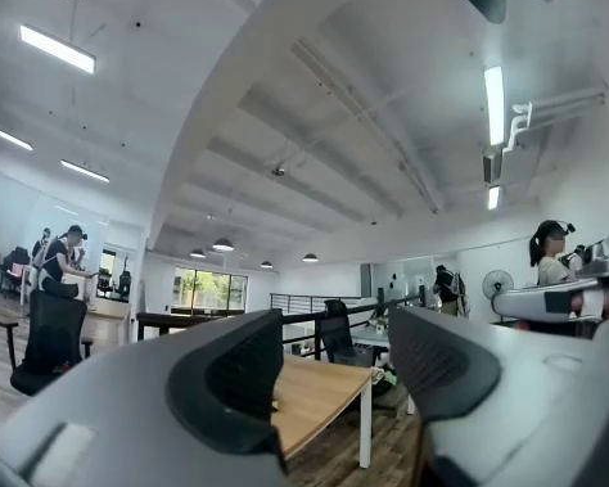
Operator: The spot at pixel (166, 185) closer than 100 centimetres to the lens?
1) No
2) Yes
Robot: 1
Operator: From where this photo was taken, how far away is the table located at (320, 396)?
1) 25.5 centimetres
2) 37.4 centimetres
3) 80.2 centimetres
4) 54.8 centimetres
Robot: 3
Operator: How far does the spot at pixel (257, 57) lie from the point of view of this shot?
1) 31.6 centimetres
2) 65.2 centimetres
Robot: 2
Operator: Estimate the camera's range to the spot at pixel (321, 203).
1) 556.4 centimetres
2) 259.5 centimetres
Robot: 1
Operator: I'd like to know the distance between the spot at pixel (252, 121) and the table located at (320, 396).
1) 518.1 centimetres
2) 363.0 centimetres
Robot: 2
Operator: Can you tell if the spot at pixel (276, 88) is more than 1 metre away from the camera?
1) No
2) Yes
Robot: 2
